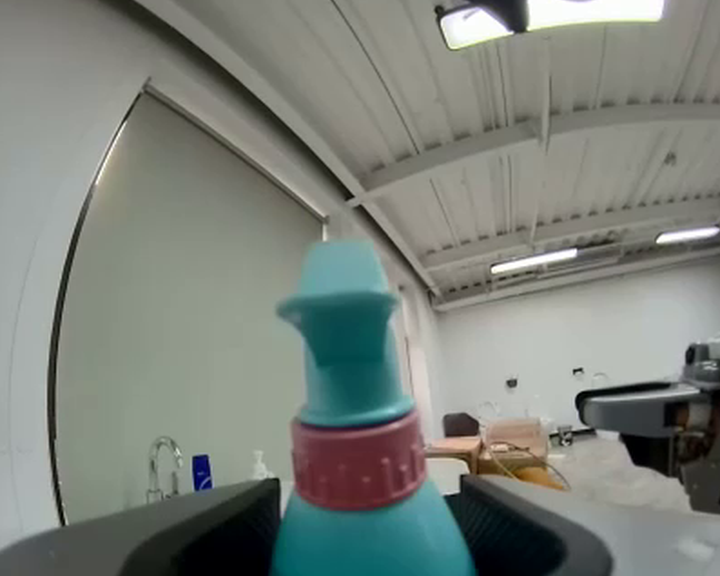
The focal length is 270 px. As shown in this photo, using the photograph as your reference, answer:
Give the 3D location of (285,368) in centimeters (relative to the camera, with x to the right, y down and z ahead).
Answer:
(-40.6, 42.7, 140.3)

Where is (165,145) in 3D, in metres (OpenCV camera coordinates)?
(-0.908, -0.721, 1.135)

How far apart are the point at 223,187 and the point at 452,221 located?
8.279 feet

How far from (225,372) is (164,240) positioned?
0.612 m

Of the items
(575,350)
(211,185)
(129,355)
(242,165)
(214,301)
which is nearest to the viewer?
(129,355)

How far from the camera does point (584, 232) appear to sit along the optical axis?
2.899 meters

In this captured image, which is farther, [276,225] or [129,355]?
[276,225]

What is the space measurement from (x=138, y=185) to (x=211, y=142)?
2.009 ft

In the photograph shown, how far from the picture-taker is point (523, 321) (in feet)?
13.551

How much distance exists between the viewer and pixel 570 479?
1.849 meters

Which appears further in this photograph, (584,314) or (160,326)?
(584,314)

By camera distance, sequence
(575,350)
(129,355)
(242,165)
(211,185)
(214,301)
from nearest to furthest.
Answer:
(129,355) → (214,301) → (211,185) → (242,165) → (575,350)

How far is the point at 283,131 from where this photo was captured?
5.890 feet

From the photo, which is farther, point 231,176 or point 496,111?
point 496,111

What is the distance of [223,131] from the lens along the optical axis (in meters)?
1.466

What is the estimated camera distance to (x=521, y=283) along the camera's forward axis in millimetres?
4098

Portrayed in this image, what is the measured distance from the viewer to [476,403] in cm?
404.3

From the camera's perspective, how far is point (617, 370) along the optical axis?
10.337 ft

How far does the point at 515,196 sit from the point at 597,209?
1.270m

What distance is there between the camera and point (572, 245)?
3.416m

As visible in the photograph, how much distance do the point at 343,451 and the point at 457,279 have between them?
15.669 feet

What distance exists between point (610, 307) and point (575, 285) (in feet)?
2.177

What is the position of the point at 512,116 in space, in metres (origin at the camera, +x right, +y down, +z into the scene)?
(1.129, -1.359, 1.855)
